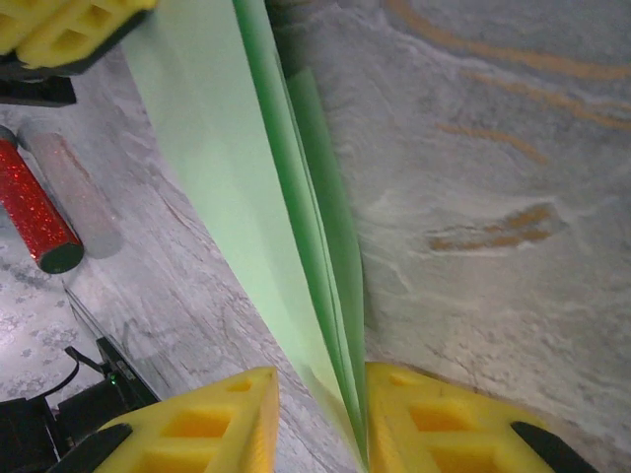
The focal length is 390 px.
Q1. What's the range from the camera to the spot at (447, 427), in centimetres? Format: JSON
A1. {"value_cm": 7.2}

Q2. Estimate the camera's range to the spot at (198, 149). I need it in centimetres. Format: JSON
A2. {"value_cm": 12.3}

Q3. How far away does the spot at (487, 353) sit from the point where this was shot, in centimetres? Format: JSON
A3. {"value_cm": 7.4}

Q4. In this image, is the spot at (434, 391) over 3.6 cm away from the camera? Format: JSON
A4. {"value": true}

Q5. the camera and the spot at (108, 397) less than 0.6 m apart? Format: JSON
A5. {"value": true}

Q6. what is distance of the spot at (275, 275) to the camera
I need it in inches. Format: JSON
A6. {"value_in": 4.2}

